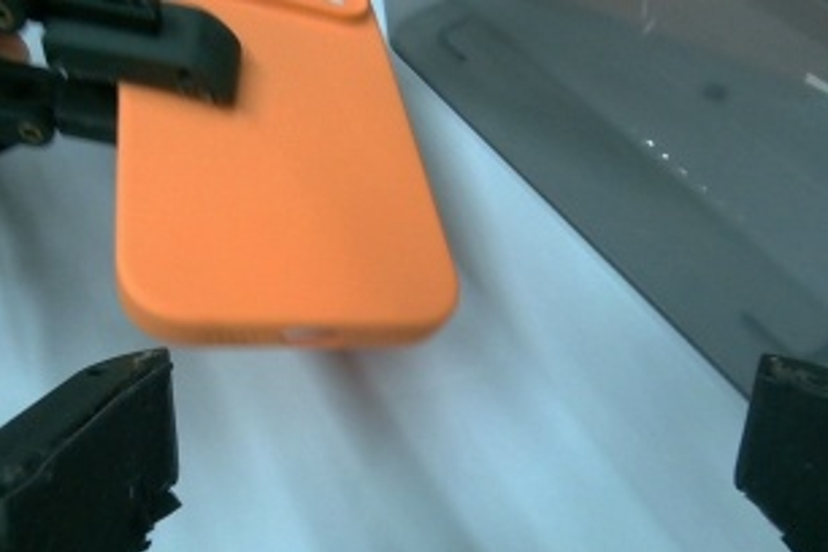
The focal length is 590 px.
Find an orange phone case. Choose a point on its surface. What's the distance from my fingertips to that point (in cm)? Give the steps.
Where the fingertips would meet: at (443, 358), depth ≈ 11.2 cm
Orange phone case: at (285, 250), depth ≈ 12.5 cm
Forward = object depth - fingertip depth = 12.5 - 11.2 = 1.3 cm
Right of the fingertips ≈ -3.2 cm
Down from the fingertips ≈ -2.2 cm
Total distance = √(forward² + right² + down²) = √(1.3² + (-3.2)² + (-2.2)²) = 4.1 cm
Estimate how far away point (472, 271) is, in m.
0.19
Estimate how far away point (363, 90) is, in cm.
15.6
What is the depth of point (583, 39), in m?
0.24
